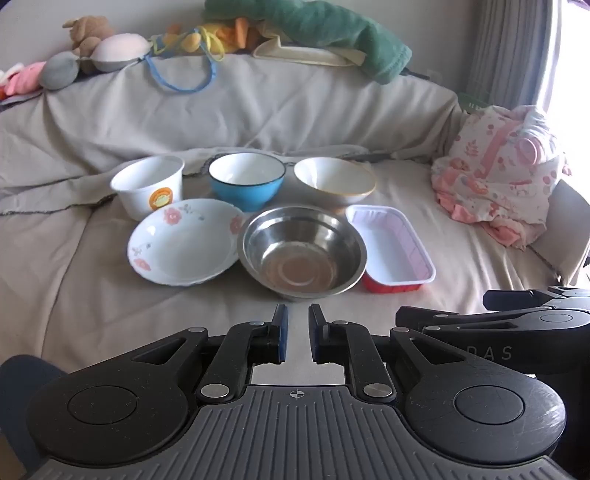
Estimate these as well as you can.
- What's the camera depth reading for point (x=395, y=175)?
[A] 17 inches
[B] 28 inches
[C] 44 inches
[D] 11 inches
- B
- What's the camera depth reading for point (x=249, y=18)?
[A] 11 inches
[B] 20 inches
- B
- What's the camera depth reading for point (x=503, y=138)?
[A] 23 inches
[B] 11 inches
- A
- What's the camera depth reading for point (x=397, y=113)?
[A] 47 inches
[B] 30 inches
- B
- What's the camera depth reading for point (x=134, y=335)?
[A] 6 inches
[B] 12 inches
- B
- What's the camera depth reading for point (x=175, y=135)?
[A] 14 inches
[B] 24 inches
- B
